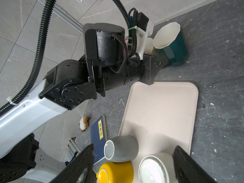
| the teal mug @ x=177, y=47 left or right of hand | Right. |
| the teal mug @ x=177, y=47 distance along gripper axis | 25.6 centimetres. |
